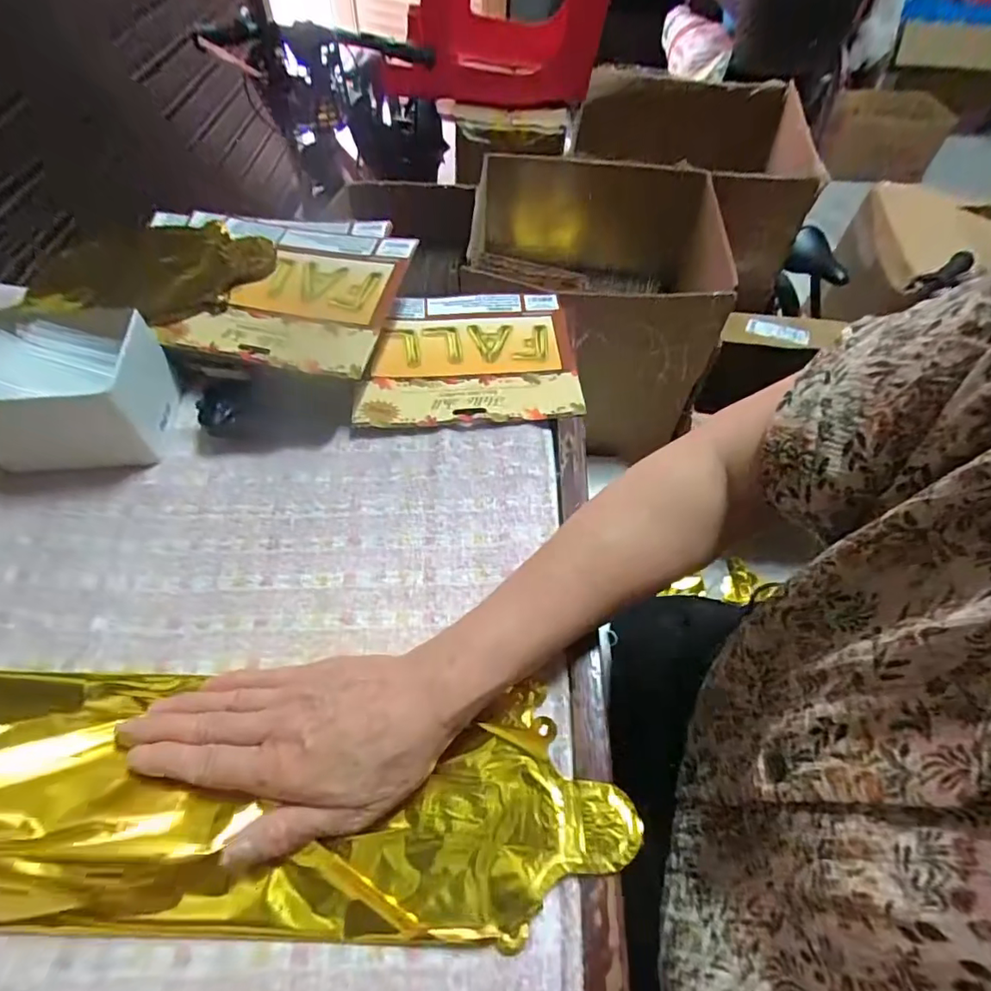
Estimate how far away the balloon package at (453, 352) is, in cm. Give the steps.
Opposite edges: (353, 405), (583, 395)
True size: about 21.0 cm
Apparent size = sqrt((583 - 353)^2 + (405 - 395)^2) = 230 px
Focal length: about 540 px
Distance from the camera = focal length * true size / apparent size = 540 * 21.0 / 230 = 49.3 cm
